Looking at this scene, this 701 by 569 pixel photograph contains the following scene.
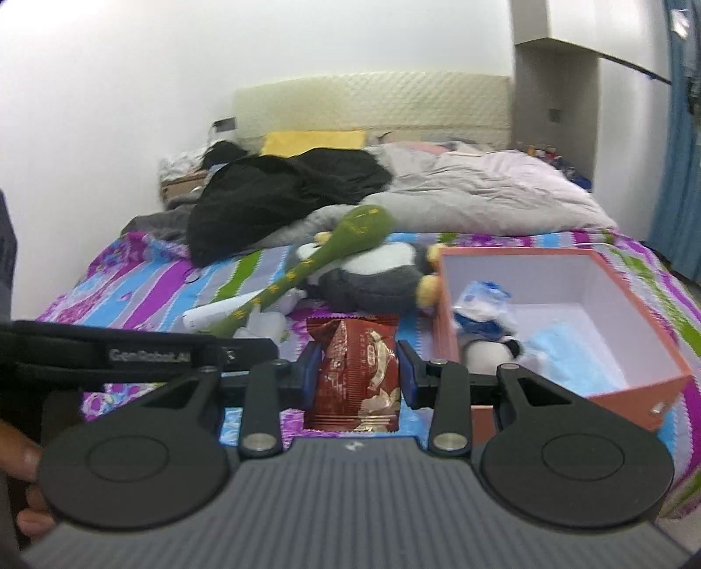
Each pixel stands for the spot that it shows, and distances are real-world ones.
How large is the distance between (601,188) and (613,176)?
127 mm

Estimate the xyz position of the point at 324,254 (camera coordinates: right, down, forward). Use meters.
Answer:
(-0.057, -0.029, 0.572)

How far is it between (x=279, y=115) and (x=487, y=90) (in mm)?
1358

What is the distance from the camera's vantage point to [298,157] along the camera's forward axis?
1.10 meters

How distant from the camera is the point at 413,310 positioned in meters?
0.58

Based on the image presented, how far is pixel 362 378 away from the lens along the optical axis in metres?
0.13

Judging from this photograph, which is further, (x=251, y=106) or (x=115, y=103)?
(x=251, y=106)

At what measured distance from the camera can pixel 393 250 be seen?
1.893ft

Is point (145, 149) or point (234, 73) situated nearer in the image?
point (145, 149)

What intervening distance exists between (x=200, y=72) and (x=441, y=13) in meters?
1.70

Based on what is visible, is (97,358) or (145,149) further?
(145,149)

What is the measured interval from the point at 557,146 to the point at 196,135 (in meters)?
2.58

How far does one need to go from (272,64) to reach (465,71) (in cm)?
127.4

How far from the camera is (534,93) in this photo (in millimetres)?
1704

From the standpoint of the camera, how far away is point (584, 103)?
145.4 centimetres

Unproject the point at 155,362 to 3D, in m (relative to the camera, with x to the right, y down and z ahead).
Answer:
(-0.074, 0.033, 0.099)

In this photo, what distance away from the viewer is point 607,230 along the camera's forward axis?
0.78 m

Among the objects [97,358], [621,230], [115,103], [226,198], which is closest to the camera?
[97,358]

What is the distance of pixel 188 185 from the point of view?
177.6 cm

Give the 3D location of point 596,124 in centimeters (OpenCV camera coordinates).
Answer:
(142.0, -87.1, 139.5)

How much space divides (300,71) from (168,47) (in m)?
0.98

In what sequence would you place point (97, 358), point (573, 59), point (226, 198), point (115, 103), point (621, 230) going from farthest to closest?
point (621, 230) → point (573, 59) → point (115, 103) → point (226, 198) → point (97, 358)

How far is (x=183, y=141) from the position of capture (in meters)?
1.94
